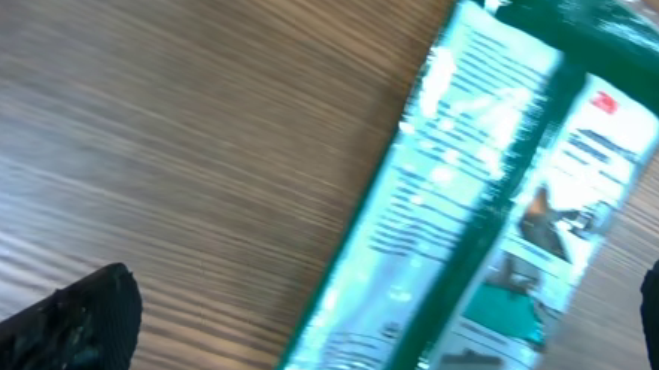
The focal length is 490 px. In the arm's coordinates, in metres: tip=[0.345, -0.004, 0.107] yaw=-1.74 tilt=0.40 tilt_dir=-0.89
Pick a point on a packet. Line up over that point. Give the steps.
Packet: pixel (547, 87)
Going straight down, the gripper lands at: (315, 155)
Offset right in the picture ~ 0.104 m
Offset up in the picture ~ 0.029 m
Picture right, in the arm's axes = (cos(yaw), sin(yaw)) = (cos(-1.74), sin(-1.74)) = (-0.168, -0.986)
Picture up, in the arm's axes = (-sin(yaw), cos(yaw)) = (0.986, -0.168)
Move = offset right * picture right + offset up * picture up = 0.104 * (-0.168, -0.986) + 0.029 * (0.986, -0.168) = (0.011, -0.107) m
New position = tip + move = (0.345, -0.004) + (0.011, -0.107) = (0.356, -0.111) m
Distance to move = sqrt(0.011**2 + (-0.107)**2) = 0.108 m
Lined up already (within 0.02 m)? 0.108 >= 0.02, so no
